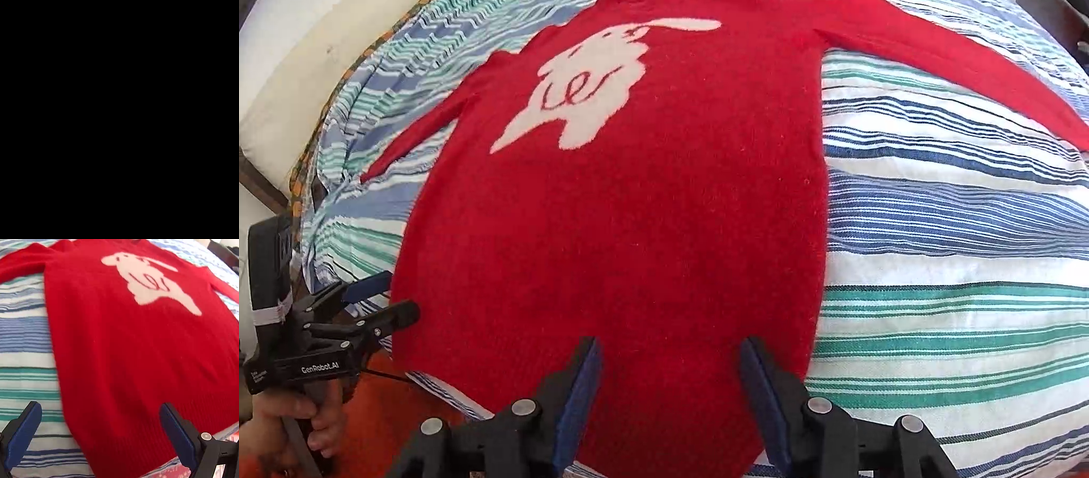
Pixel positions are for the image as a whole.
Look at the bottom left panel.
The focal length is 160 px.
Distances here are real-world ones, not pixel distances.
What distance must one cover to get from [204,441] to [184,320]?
16.4 centimetres

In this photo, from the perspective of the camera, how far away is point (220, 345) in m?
0.190

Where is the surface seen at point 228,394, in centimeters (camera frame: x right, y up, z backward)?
(13.8, -4.3, -15.6)

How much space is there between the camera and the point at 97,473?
102 millimetres

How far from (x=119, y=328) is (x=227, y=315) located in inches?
9.57

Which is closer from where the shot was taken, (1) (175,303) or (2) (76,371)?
(2) (76,371)

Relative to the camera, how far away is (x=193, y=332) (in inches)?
7.28

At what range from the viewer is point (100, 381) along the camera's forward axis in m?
0.126

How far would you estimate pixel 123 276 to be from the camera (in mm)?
226

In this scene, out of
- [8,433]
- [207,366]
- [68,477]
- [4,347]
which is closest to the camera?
[8,433]

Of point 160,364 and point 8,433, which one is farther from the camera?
point 160,364

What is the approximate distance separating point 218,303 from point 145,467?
321 millimetres

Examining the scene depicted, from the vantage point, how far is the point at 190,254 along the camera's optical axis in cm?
46.3

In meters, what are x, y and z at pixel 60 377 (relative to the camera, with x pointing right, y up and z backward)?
(-0.048, -0.016, -0.122)

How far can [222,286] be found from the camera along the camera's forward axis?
1.151ft

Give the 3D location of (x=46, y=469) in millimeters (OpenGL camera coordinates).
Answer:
(-58, -95, -96)

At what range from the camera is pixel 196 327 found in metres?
0.192

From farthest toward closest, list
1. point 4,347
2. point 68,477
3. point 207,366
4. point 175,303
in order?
1. point 175,303
2. point 207,366
3. point 4,347
4. point 68,477

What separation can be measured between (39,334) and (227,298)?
43.6 centimetres

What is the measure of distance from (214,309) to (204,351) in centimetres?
13.0

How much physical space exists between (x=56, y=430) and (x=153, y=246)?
476 millimetres

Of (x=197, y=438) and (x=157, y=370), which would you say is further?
(x=157, y=370)

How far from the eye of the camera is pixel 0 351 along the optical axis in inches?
4.74
